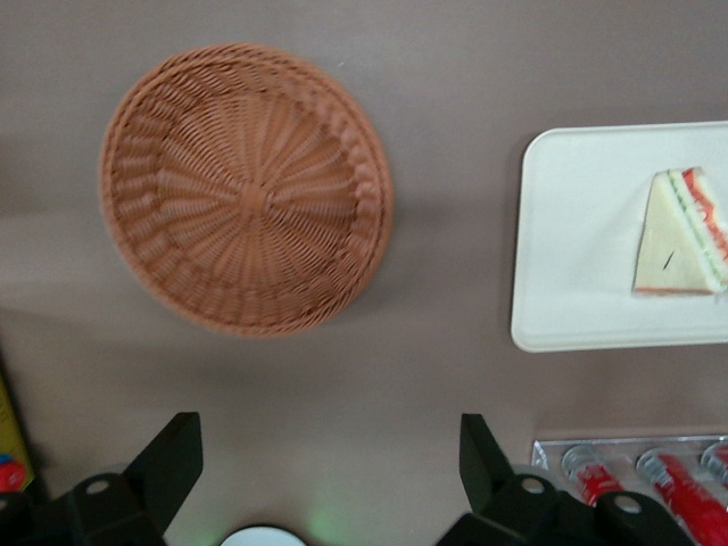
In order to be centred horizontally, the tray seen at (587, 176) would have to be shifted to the left.
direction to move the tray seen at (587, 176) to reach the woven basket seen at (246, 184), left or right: left
